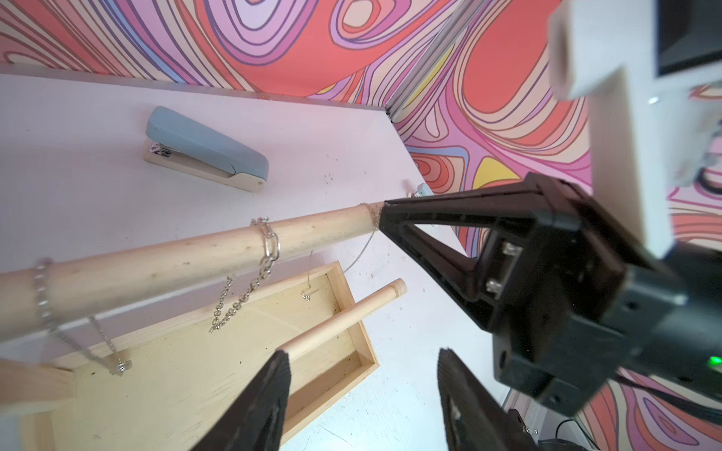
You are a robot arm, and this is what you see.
1. Is the blue-grey stapler near x=207, y=150 small enough across to fit a 100 millimetres opening?
Yep
2. What is the true 3D distance from the blue-grey stapler near x=207, y=150 to the long dowel bar near x=156, y=265 (mm)? No need to be exact.
Straight line: 292 millimetres.
3. Find the distance between the blue-grey stapler near x=207, y=150 and the camera. Measure in mm. No need to be exact.
Depth: 330 millimetres.
